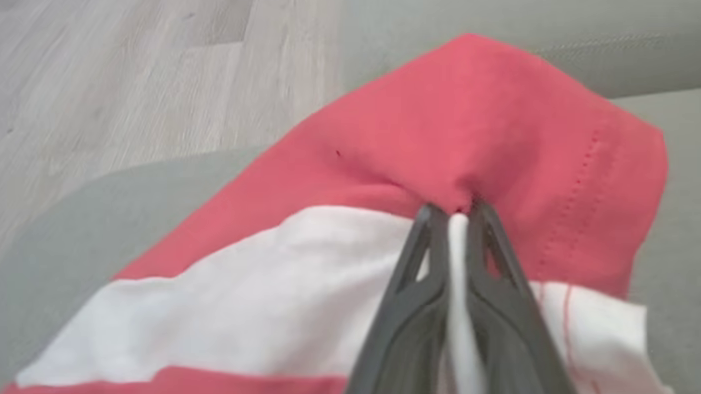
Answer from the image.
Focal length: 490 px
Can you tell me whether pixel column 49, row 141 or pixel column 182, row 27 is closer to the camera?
pixel column 49, row 141
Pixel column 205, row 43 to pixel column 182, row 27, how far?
11 centimeters
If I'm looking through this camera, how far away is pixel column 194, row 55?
115 centimeters
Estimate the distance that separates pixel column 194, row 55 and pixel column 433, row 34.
82 centimeters
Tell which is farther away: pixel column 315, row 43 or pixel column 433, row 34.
pixel column 315, row 43
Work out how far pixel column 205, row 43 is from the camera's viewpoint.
117 centimeters
